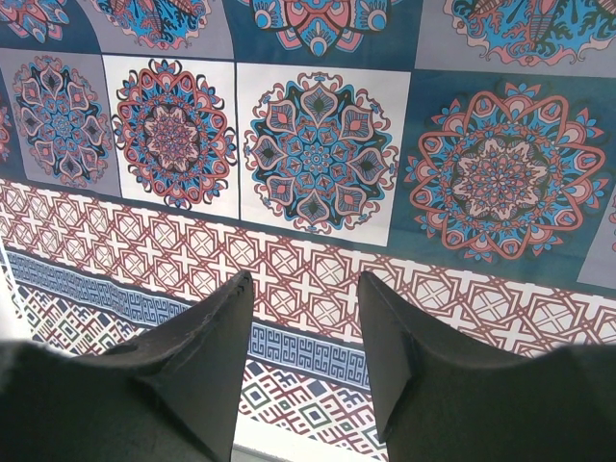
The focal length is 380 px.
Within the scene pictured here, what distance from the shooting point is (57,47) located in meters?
0.297

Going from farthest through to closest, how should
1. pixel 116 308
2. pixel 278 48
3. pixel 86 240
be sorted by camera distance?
pixel 116 308 > pixel 86 240 > pixel 278 48

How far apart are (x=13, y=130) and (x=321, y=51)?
307 millimetres

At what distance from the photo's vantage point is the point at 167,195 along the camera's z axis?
12.29 inches

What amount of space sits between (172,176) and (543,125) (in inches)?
10.19

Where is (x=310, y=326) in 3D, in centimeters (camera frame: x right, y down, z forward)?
(0.1, 7.8, 31.4)

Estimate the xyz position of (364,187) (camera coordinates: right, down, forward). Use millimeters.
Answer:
(37, -31, 252)

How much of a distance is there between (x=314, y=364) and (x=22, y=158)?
0.336m

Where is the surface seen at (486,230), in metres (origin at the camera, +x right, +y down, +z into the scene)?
(0.112, -0.002, 0.236)

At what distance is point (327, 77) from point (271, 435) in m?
0.348

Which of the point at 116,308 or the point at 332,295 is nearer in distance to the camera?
the point at 332,295

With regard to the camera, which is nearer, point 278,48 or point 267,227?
point 278,48

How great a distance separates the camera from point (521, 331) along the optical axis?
25.2cm

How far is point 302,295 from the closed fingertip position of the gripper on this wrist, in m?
0.157

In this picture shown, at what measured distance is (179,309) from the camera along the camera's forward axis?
36.0 cm

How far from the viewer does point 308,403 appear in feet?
1.148

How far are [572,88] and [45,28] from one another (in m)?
0.368

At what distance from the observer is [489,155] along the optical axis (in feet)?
0.718

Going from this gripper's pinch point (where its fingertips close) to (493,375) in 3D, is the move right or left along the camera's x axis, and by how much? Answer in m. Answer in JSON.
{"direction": "right", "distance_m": 0.023}

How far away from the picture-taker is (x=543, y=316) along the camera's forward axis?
244 mm

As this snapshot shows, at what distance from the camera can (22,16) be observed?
29.3 centimetres

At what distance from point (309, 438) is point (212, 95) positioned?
0.326m

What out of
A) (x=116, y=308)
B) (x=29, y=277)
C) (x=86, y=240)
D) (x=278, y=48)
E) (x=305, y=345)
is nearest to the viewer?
(x=278, y=48)

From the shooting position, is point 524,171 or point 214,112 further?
point 214,112

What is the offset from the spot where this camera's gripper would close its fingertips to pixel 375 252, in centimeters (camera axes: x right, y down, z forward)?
(4.9, -0.4, 11.8)

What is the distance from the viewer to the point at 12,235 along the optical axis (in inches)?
16.11

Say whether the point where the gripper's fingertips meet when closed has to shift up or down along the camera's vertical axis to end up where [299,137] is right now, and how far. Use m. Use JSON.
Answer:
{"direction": "up", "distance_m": 0.083}
